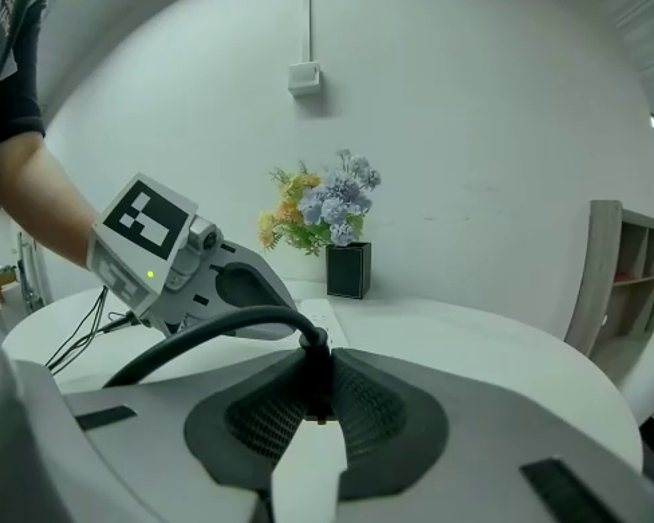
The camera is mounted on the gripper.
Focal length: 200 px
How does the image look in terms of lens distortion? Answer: The view is wide-angle, with straight edges visibly bent.
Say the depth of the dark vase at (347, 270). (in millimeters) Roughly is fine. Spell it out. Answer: Four hundred fifty-eight millimetres.
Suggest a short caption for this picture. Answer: Flowers on a white table beyond a gripper
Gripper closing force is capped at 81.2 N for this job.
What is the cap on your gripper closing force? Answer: 81.2 N
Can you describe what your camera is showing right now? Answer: A white table against a pale wall holds blue and yellow-orange flowers in a black square pot, with a person's arm and a grey device bearing a black-and-white marker on the left and my gripper in the foreground.
